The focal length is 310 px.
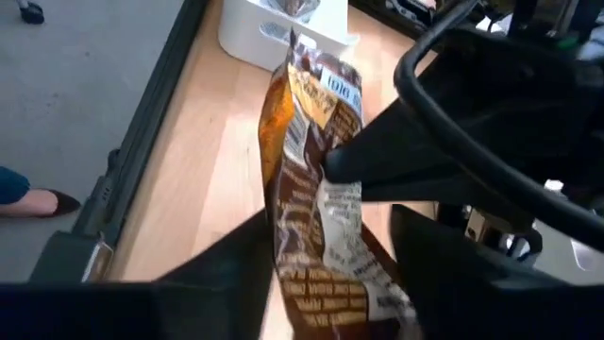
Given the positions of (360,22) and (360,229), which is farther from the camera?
(360,22)

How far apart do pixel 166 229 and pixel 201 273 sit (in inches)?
8.10

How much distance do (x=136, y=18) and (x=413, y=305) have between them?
4.521 ft

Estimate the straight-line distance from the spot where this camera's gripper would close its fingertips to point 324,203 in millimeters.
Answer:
19

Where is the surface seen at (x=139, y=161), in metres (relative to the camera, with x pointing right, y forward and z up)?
(-0.131, 0.248, 0.006)

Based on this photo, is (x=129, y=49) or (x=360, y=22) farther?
(x=129, y=49)

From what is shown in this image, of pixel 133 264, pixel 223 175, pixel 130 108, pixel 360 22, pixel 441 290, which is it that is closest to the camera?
pixel 441 290

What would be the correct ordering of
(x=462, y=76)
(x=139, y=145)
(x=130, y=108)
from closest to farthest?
(x=462, y=76), (x=139, y=145), (x=130, y=108)

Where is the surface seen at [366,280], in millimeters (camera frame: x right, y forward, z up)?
(19, 86, -31)

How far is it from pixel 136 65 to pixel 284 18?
996mm

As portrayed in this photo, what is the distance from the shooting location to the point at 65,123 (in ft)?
3.012

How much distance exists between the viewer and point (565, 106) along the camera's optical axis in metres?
0.089

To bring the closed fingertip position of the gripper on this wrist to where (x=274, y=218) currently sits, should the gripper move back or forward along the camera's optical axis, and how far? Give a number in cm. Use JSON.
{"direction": "back", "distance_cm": 2.7}

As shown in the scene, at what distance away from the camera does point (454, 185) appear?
0.379ft

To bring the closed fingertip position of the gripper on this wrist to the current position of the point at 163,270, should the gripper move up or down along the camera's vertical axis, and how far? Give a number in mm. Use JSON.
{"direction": "down", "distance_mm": 59}

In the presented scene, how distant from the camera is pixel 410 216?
0.093 metres

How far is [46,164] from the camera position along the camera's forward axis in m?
0.860

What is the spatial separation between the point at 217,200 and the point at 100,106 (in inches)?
36.72

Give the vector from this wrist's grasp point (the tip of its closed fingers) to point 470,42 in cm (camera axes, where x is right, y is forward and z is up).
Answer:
(5.3, 0.4, 6.6)

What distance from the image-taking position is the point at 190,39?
312 millimetres

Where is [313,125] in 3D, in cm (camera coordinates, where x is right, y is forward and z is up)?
(0.4, 9.7, 1.4)

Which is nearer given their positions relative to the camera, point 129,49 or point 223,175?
point 223,175

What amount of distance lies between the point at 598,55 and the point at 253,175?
24.8 centimetres

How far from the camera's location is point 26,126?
2.866 feet

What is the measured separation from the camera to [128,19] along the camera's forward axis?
112.7 cm

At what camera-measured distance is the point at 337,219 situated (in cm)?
9.2

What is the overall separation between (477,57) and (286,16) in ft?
0.696
